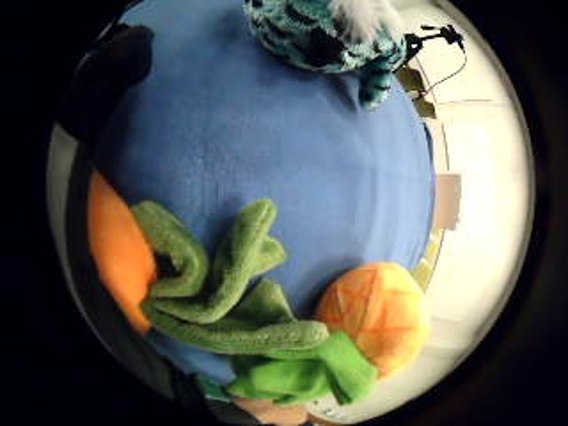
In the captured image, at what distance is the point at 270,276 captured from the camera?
86 millimetres

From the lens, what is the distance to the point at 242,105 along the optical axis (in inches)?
2.55

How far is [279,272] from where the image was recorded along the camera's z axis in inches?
3.46

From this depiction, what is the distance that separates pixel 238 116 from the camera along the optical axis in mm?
65
